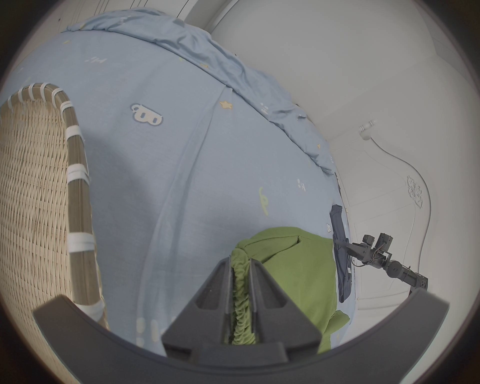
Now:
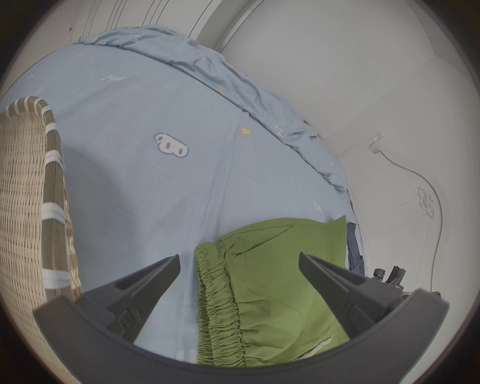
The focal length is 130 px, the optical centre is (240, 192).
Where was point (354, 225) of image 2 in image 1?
[340, 207]
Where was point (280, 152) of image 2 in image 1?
[264, 128]
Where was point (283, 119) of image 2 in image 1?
[269, 97]
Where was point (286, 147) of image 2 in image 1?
[271, 125]
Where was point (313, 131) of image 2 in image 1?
[302, 111]
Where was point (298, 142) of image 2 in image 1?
[284, 120]
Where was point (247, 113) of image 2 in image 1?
[230, 89]
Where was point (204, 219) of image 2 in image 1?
[173, 182]
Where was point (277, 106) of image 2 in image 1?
[263, 84]
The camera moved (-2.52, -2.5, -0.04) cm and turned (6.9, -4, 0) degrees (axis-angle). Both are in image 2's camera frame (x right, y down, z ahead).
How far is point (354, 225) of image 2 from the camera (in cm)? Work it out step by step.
Match in image 1: (340, 207)
Lens distortion: too large to triangulate
Depth by eye ≈ 53.1 cm
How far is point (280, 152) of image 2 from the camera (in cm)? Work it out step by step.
Match in image 1: (264, 128)
Lens distortion: small
Without the rotation = (264, 128) rotated by (-6.9, 4, 0) degrees = (272, 146)
Shift in x = 272 - 280 = -8 px, too small to triangulate
Depth by eye ≈ 36.9 cm
